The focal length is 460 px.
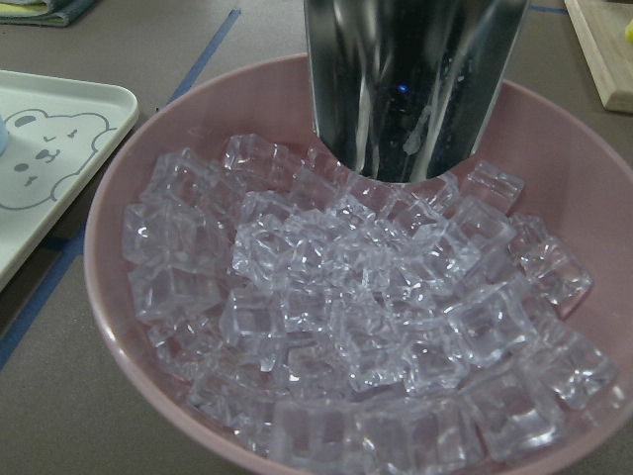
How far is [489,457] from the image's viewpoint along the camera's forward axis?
5.29 inches

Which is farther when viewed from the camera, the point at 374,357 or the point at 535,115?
the point at 535,115

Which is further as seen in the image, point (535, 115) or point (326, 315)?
point (535, 115)

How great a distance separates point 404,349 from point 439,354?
1.3 cm

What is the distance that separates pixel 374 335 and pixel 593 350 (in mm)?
76

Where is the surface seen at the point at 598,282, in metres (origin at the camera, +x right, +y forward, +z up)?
(0.114, 0.185, -0.017)

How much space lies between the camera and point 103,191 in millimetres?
168

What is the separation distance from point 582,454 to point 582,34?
448 mm

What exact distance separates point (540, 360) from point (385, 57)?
0.391 feet

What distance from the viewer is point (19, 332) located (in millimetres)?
237

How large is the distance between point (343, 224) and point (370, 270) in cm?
2.7

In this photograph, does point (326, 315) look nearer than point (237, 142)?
Yes

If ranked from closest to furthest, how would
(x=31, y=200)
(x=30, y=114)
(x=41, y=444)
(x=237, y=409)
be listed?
(x=237, y=409) < (x=41, y=444) < (x=31, y=200) < (x=30, y=114)

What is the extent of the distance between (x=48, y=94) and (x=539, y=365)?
0.396m

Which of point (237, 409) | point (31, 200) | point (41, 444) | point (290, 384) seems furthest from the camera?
point (31, 200)

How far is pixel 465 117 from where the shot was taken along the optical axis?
17.4 centimetres

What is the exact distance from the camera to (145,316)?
0.505ft

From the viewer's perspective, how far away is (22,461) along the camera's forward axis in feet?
0.649

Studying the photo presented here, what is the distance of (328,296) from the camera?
0.614 ft

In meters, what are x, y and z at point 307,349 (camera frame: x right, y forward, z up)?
(-0.004, 0.174, -0.041)

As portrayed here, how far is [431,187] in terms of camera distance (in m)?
0.222

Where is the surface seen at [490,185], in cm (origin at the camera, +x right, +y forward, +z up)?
(8.4, 22.4, 2.7)

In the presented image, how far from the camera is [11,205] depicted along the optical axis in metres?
0.293
